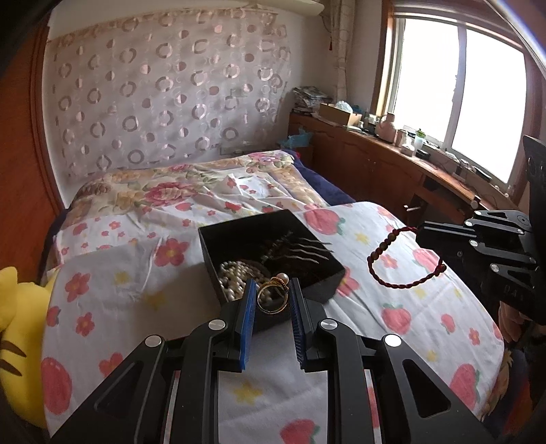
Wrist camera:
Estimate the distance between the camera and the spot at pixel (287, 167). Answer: 1.21 m
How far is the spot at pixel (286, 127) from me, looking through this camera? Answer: 2.08 m
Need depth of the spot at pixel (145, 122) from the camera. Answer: 1.39 m
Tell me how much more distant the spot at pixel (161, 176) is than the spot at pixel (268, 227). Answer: 0.77 m
